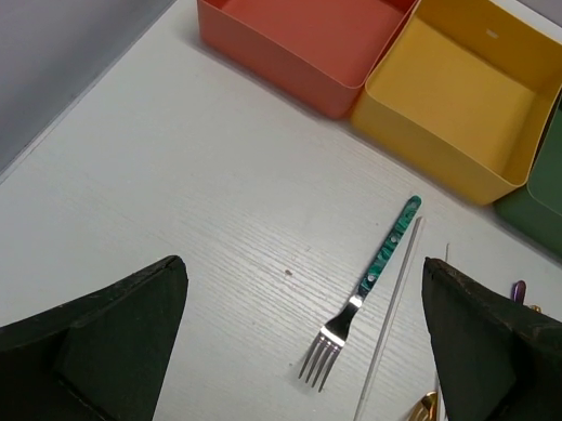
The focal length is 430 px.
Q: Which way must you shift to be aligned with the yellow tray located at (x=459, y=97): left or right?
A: Hmm, right.
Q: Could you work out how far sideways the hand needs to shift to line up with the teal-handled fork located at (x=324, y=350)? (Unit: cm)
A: Close to 1.1 cm right.
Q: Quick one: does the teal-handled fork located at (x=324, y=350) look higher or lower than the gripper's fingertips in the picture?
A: In the picture, the teal-handled fork located at (x=324, y=350) appears lower than the gripper's fingertips.
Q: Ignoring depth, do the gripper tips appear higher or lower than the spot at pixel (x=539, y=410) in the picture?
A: In the picture, the gripper tips appear higher than the spot at pixel (x=539, y=410).
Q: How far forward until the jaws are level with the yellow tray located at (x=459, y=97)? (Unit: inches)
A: Roughly 13.5 in.
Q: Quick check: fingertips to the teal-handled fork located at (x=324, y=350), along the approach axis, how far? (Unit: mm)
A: Close to 64 mm.
